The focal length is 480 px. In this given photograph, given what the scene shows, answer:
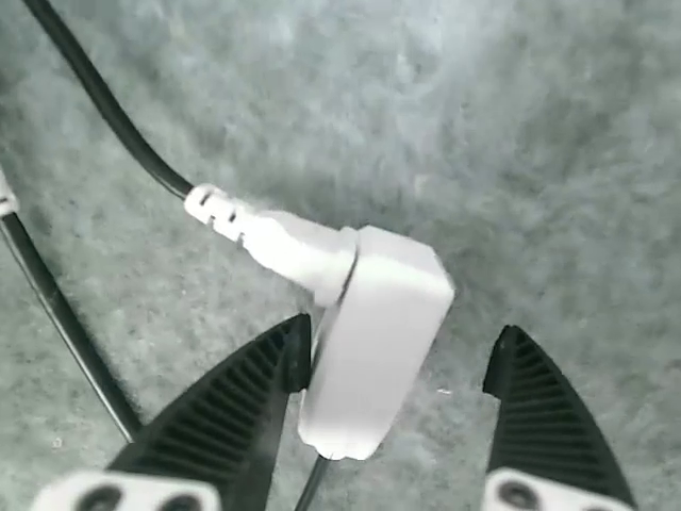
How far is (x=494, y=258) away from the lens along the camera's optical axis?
4.91 inches

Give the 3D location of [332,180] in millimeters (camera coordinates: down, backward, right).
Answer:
(-19, -120, -5)

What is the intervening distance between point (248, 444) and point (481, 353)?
71 millimetres

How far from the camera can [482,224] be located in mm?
122

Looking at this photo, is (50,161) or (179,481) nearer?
(179,481)

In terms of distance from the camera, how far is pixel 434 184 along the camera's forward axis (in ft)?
0.39

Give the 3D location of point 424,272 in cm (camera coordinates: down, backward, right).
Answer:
(0.4, -10.5, 1.6)

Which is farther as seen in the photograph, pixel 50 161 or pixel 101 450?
pixel 101 450

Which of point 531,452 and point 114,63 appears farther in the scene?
point 114,63

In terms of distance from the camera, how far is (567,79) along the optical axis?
0.11m

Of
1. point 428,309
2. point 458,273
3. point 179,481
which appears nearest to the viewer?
point 179,481

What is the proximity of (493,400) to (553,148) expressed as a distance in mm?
70

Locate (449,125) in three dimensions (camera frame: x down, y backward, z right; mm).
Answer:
(-32, -116, 24)

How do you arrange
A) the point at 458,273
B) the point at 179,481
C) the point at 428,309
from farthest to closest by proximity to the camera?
the point at 458,273
the point at 428,309
the point at 179,481

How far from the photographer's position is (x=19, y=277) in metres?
0.13

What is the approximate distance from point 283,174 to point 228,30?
35mm

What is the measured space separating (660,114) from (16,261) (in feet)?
0.55

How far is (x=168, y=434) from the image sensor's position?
85mm

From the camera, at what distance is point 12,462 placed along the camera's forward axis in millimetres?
145

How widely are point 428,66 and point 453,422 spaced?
9.6 centimetres

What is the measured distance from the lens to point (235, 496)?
78 millimetres

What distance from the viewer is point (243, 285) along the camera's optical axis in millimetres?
128

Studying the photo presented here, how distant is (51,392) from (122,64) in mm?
93
